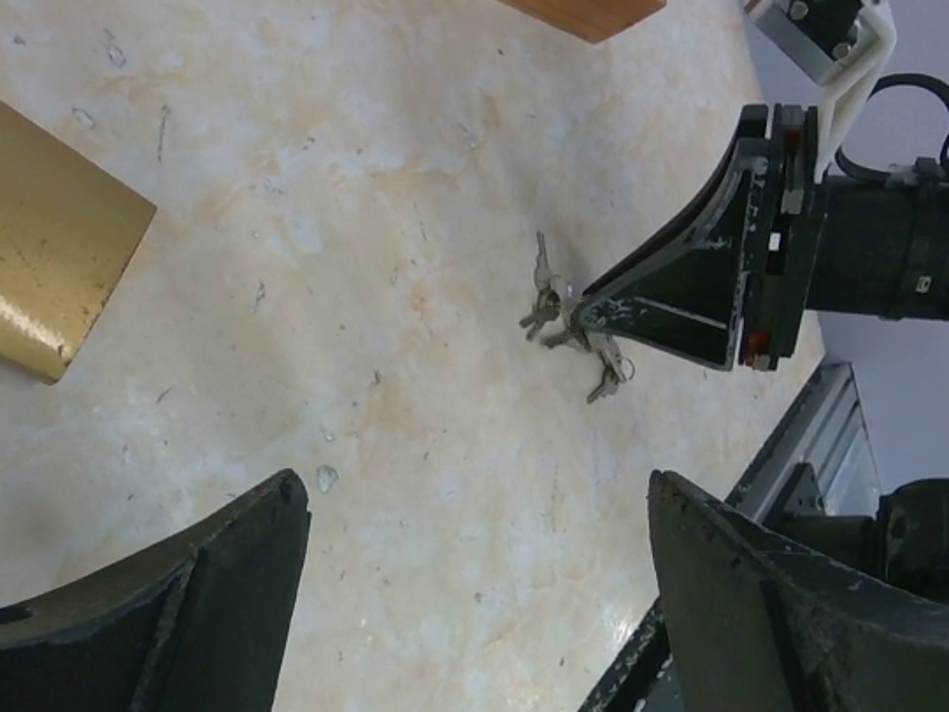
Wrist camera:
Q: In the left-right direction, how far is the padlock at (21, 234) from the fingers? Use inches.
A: left by 4.3
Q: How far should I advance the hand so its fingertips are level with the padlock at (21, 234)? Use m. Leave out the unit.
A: 0.051
